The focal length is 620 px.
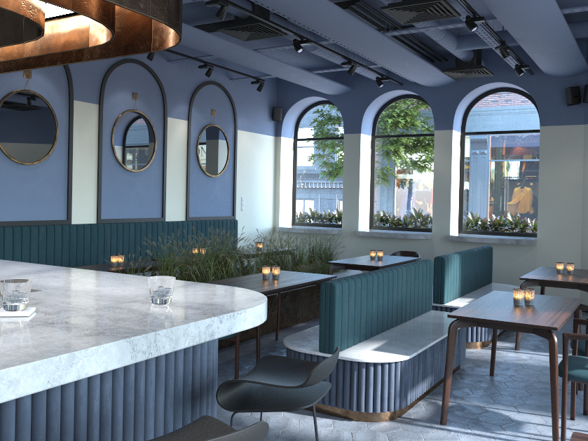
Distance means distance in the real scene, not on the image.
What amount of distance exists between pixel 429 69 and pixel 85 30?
274 inches

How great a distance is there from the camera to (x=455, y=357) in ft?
18.1

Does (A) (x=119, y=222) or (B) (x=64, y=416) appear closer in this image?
(B) (x=64, y=416)

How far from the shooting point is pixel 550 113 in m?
9.31

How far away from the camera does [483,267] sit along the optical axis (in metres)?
8.05

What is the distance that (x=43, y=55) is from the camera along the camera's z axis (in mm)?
3258

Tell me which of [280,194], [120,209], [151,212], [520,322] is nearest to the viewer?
[520,322]

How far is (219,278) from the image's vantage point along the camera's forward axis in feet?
22.7

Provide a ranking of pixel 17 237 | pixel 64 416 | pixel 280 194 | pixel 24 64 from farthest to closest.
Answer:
pixel 280 194 → pixel 17 237 → pixel 24 64 → pixel 64 416

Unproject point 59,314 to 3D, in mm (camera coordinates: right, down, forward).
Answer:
(-828, 332, 2174)

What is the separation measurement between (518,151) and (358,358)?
6.85 metres

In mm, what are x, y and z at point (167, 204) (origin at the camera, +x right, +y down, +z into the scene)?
(-1863, -238, 9105)

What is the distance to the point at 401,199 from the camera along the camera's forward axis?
36.1 ft

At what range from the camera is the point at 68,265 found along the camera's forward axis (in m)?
7.47

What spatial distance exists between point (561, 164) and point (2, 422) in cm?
898

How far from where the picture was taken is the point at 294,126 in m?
12.0

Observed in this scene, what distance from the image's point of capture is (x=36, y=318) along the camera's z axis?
209 centimetres

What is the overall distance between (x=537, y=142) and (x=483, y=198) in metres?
1.21

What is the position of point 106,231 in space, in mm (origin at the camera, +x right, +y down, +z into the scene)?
(-2429, 146, 7981)

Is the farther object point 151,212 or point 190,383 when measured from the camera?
point 151,212

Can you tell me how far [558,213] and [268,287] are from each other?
5.69 metres

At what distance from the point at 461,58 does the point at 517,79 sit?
3.86ft
